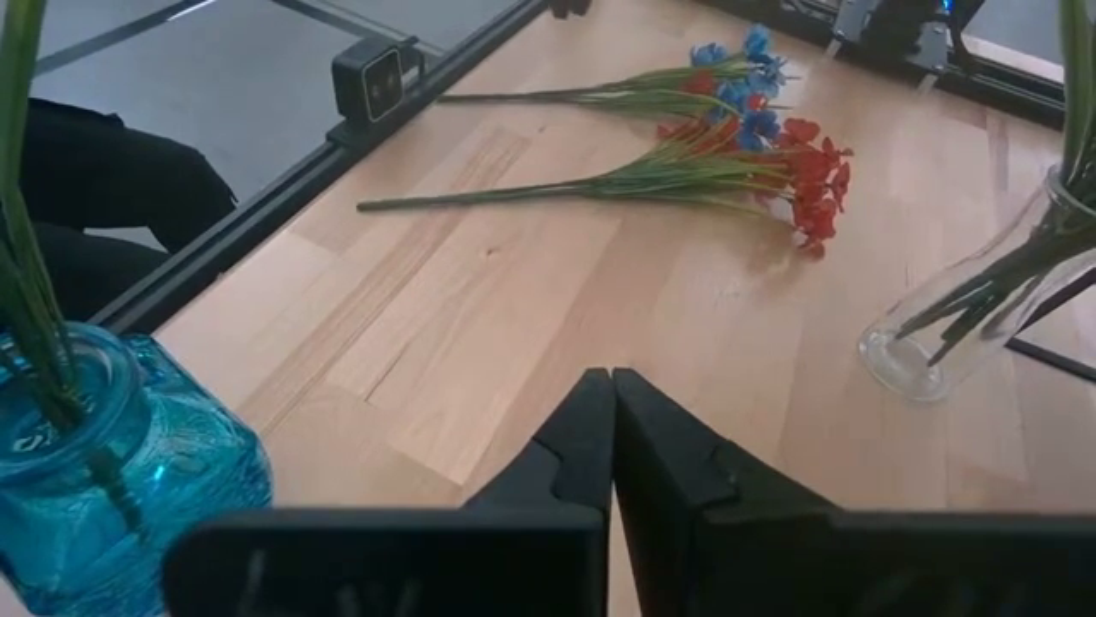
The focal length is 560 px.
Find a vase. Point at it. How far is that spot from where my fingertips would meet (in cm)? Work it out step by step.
Where the fingertips would meet: pixel (599, 398), depth ≈ 10.9 cm
Vase: pixel (953, 323), depth ≈ 32.3 cm
Ahead = object depth - fingertip depth = 32.3 - 10.9 = 21.4 cm
Right of the fingertips ≈ 22.8 cm
Down from the fingertips ≈ -0.7 cm
Total distance = √(ahead² + right² + down²) = √(21.4² + 22.8² + (-0.7)²) = 31.3 cm
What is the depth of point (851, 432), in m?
0.319
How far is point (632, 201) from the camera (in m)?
0.414
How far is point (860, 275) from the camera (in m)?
0.403
